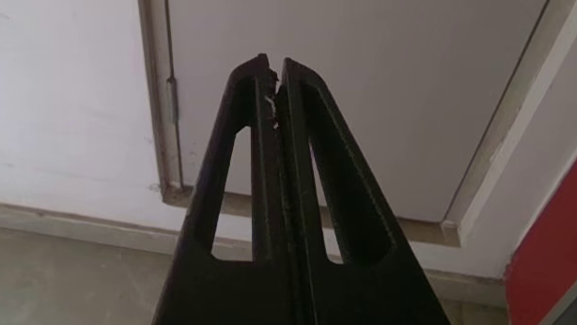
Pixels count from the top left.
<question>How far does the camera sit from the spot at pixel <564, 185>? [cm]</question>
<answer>Approximately 99.3 cm.</answer>
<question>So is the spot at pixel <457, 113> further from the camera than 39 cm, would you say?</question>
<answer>Yes</answer>
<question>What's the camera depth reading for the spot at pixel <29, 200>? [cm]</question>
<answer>The camera is 125.3 cm from the spot at pixel <29, 200>.</answer>
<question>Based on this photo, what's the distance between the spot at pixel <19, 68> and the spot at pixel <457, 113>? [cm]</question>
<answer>I get 69.7 cm.</answer>
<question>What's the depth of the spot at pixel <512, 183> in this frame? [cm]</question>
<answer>It's 103.9 cm away.</answer>
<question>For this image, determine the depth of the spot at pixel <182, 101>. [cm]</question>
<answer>Roughly 102.3 cm.</answer>
